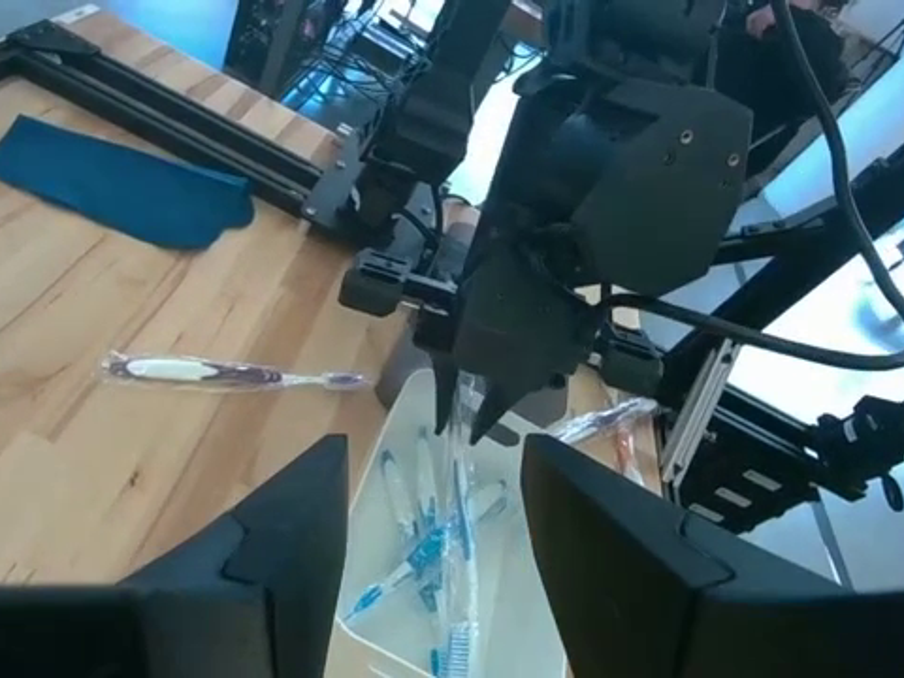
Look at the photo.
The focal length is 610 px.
Estimate the sideways and vertical offset of the tray at (520, 588) from the gripper's line of sight. Answer in inches.
Answer:
Right: 3.2 inches; down: 10.0 inches.
Camera distance of the tray at (520, 588) in inches?
Answer:
17.0 inches.
